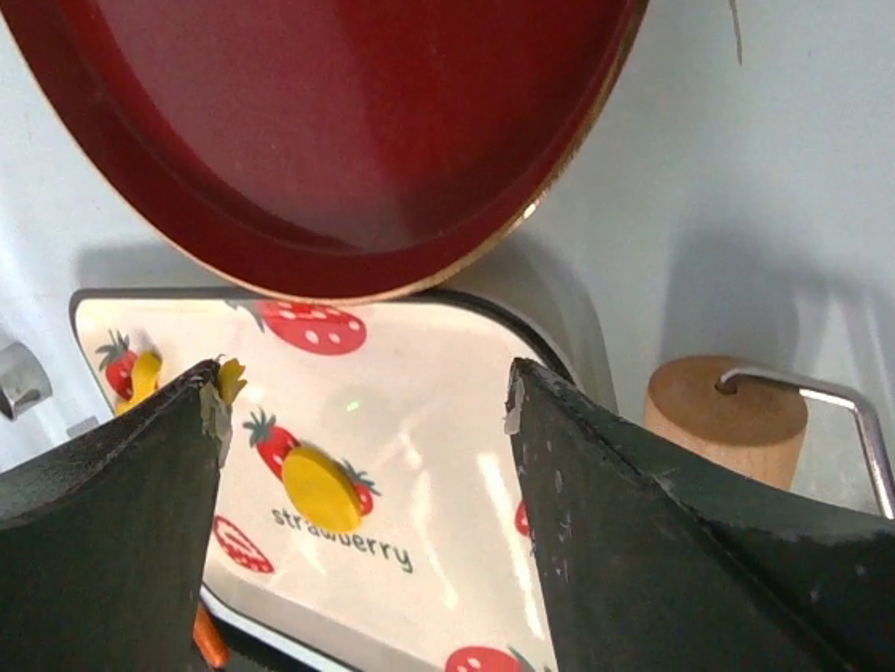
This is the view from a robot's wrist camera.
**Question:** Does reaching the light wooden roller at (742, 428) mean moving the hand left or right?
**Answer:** Right.

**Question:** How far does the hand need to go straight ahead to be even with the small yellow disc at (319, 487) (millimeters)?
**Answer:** 70 mm.

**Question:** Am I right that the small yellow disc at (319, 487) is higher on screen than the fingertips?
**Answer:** No.

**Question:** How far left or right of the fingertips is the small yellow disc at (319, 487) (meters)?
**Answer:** Left by 0.026 m.

